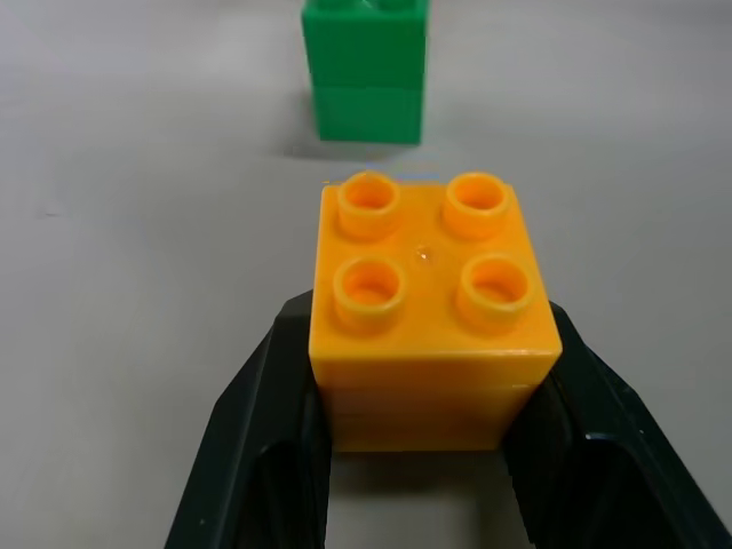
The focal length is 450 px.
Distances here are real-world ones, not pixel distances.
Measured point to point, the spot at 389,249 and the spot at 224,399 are 3.3 cm apart.
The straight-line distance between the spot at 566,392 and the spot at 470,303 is 1.9 cm.
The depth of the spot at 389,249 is 7.1 cm.
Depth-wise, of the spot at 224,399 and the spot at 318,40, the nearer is the spot at 224,399.
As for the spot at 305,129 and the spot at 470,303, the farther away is the spot at 305,129.
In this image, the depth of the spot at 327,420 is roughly 7.4 cm.
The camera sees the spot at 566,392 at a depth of 6.3 cm.
